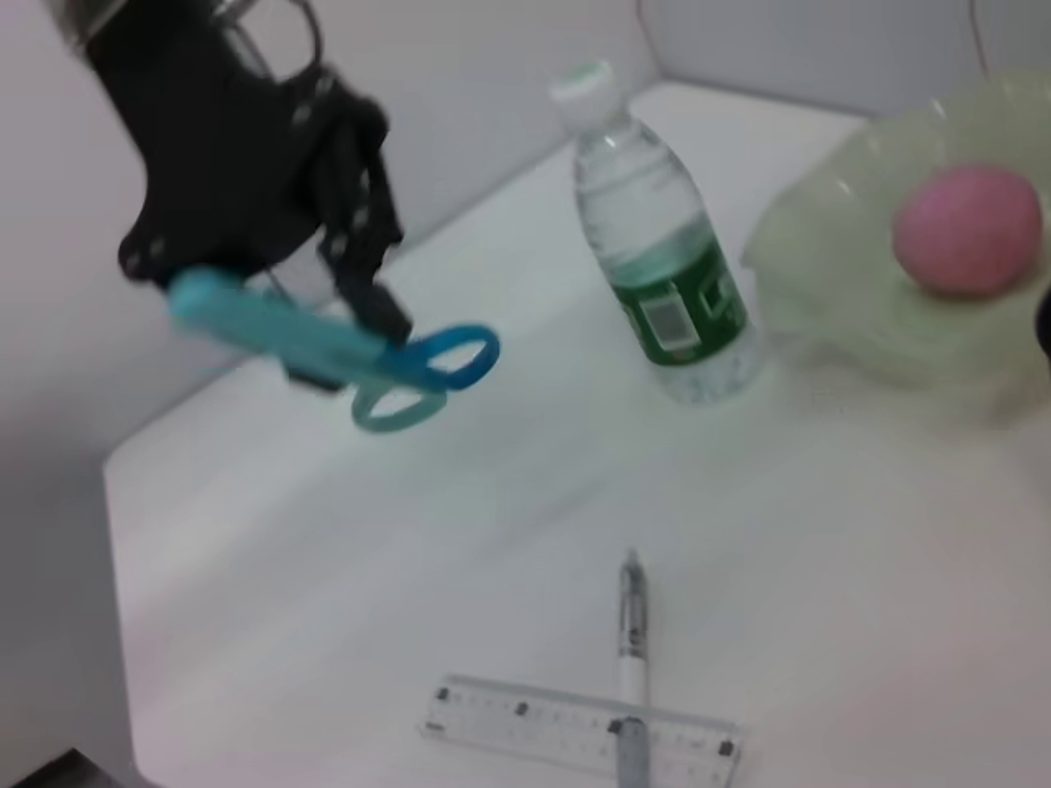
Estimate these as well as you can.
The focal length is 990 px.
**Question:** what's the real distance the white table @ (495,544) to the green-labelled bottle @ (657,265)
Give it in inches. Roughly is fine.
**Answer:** roughly 7 in

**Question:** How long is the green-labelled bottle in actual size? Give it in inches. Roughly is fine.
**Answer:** I make the green-labelled bottle about 7 in.

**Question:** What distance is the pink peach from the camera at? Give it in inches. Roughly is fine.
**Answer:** I'd estimate 18 in.

